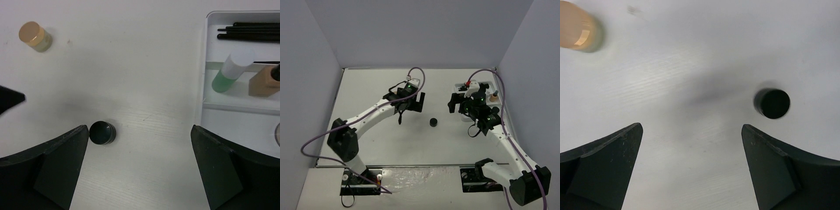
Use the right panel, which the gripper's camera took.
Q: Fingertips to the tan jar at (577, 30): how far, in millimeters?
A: I'd put it at 197 mm.
